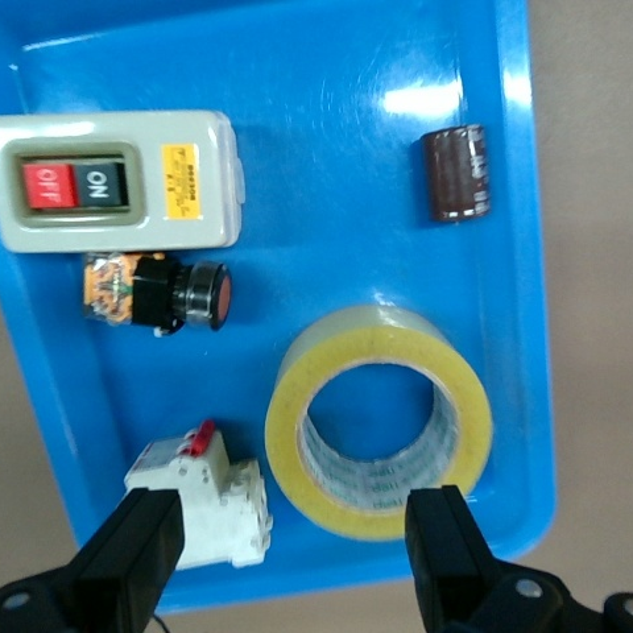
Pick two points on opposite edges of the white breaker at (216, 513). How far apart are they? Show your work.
Actual span ≈ 8.1 cm
Edge pixels: (169, 439), (248, 564)
Apparent span = √((248 − 169)² + (564 − 439)²) = 148 px
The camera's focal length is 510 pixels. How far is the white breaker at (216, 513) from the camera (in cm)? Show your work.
Depth = focal length × actual span ÷ apparent span = 510 × 8.1 ÷ 148 = 27.9 cm
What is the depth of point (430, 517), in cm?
12.3
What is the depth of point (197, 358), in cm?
28.8
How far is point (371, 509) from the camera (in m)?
0.262
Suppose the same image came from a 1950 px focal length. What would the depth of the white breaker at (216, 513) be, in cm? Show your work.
Depth = focal length × actual span ÷ apparent span = 1950 × 8.1 ÷ 148 = 106.7 cm
